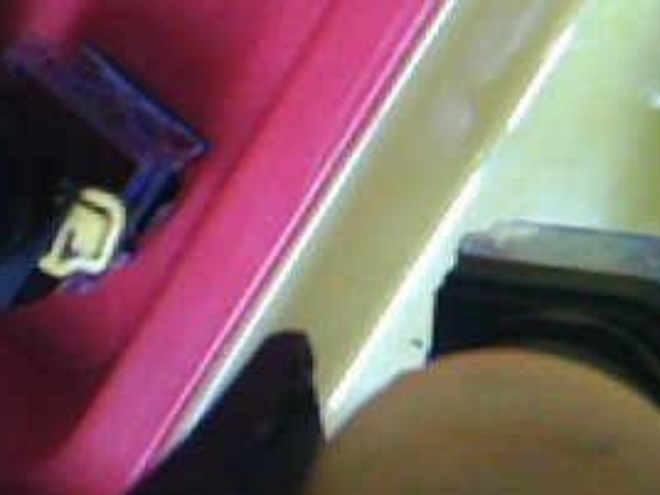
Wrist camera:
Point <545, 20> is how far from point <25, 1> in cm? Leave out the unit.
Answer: 10
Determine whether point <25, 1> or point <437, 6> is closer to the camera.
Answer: point <437, 6>
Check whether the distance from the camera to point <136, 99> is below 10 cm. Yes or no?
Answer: no
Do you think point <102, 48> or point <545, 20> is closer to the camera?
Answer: point <545, 20>
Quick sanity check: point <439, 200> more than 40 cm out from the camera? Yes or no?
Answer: no
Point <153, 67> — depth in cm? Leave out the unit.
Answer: 23
